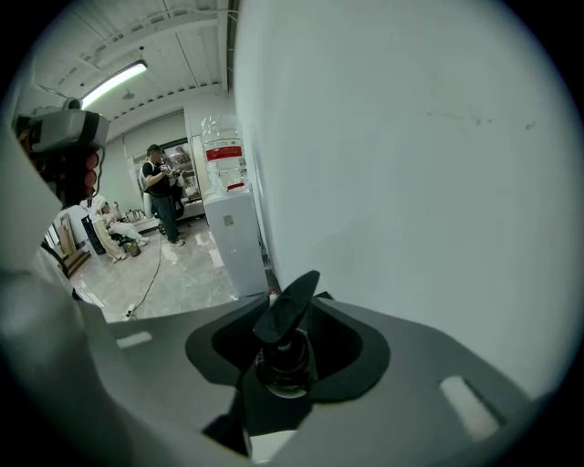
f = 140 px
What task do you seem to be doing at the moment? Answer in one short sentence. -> No clear task is under way, as your gripper seems to be empty and facing a plain wall.
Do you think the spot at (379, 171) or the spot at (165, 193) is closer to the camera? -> Should be the spot at (379, 171).
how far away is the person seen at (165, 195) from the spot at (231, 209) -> ~2139 millimetres
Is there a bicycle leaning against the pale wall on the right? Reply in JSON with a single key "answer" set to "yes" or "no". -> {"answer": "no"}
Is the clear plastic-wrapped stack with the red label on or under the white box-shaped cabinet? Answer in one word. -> On
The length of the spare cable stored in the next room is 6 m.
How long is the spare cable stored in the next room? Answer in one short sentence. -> The spare cable is 6 m long.
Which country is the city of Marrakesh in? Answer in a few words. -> Morocco, in North Africa
